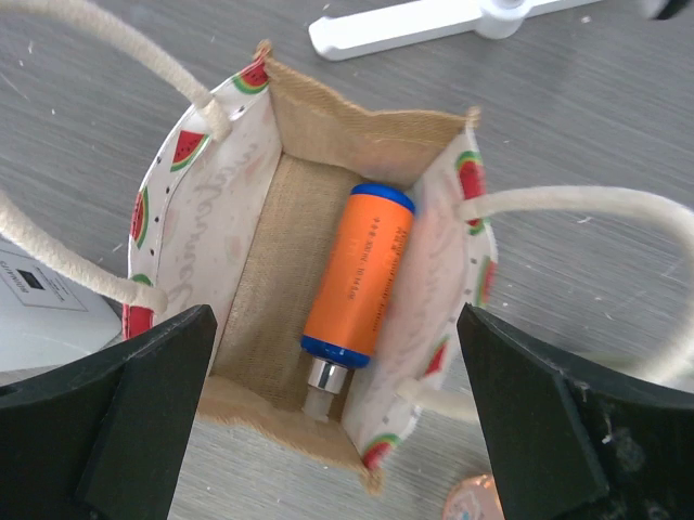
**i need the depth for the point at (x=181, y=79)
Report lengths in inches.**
approx. 8.3 in

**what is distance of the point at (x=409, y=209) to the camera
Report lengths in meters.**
approx. 0.326 m

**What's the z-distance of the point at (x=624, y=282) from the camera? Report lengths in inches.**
approx. 15.0 in

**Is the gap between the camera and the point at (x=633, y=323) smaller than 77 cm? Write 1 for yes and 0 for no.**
1

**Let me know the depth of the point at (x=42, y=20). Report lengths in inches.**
approx. 15.1 in

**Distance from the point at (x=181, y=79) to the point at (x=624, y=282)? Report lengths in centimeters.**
approx. 39.1 cm

